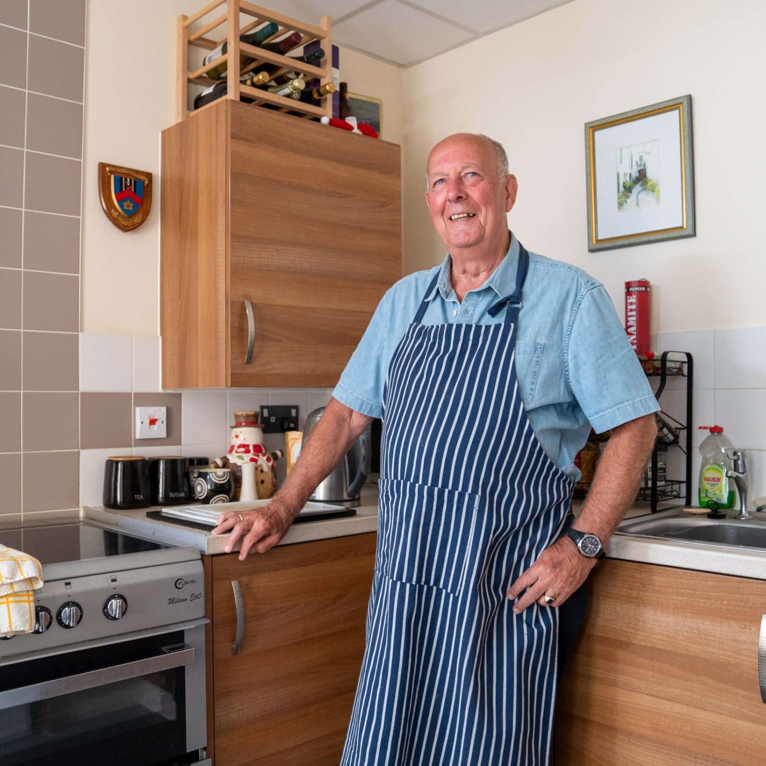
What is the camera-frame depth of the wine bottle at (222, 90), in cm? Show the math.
Opposite edges: (194, 100), (269, 75)
True span parallel to the image plane ≈ 20.8 cm
Span in pixels = √((269 − 194)² + (100 − 75)²) = 79 px
Focal length ≈ 800 px
Distance from the camera = focal length × true span / span in pixels = 800 × 20.8 / 79 = 210.6 cm
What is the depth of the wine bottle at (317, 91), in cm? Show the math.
Opposite edges: (299, 100), (336, 88)
True span parallel to the image plane ≈ 10.7 cm
Span in pixels = √((336 − 299)² + (100 − 88)²) = 39 px
Distance from the camera = focal length × true span / span in pixels = 800 × 10.7 / 39 = 219.5 cm
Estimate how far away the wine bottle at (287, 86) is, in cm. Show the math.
Opposite edges: (268, 91), (303, 76)
True span parallel to the image plane ≈ 10.3 cm
Span in pixels = √((303 − 268)² + (91 − 76)²) = 38 px
Distance from the camera = focal length × true span / span in pixels = 800 × 10.3 / 38 = 216.8 cm
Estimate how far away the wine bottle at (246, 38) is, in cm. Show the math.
Opposite edges: (204, 65), (278, 26)
True span parallel to the image plane ≈ 22.3 cm
Span in pixels = √((278 − 204)² + (65 − 26)²) = 84 px
Distance from the camera = focal length × true span / span in pixels = 800 × 22.3 / 84 = 212.4 cm
